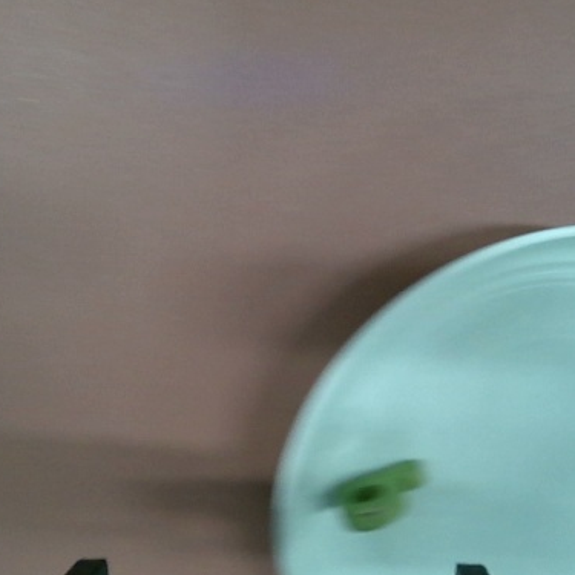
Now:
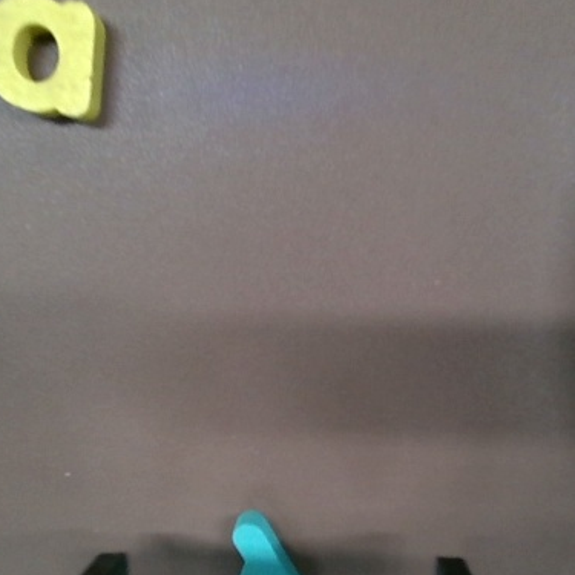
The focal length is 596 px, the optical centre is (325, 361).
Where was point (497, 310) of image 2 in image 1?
[169, 493]
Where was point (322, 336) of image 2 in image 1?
[44, 506]
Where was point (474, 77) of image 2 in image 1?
[143, 345]
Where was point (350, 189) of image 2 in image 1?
[57, 413]
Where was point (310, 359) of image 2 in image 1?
[36, 520]
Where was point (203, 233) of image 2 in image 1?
out of view
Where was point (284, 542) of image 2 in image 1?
out of view
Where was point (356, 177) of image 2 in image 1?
[61, 406]
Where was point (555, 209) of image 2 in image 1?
[207, 431]
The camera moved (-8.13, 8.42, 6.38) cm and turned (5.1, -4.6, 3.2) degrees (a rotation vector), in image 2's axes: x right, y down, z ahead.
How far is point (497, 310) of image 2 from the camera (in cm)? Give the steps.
In image 1: (169, 493)
Lens distortion: small
Corrected for the turn = (169, 493) rotated by (-5.1, 4.6, -3.2) degrees = (225, 554)
Shift in x = 225 − 497 = -272 px
Pixels from centre = 225 − 325 = -100 px
Depth = (focal length × move right − pixels from centre × move ahead) ÷ shift = (596 × (-8.13) − (-100) × 6.38) ÷ (-272) = (-4845.48 − (-638)) ÷ (-272) = -4207.48 ÷ (-272) = 15.5 cm
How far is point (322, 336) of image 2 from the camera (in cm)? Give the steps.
In image 1: (44, 506)
Lens distortion: small
Corrected for the turn = (44, 506) rotated by (-5.1, 4.6, -3.2) degrees = (104, 572)
Shift in y = 572 − 336 = 236 px
Pixels from centre = 572 − 361 = 211 px
Depth = (focal length × move down − pixels from centre × move ahead) ÷ shift = (596 × 8.42 − 211 × 6.38) ÷ 236 = (5018.32 − 1346.18) ÷ 236 = 3672.14 ÷ 236 = 15.6 cm
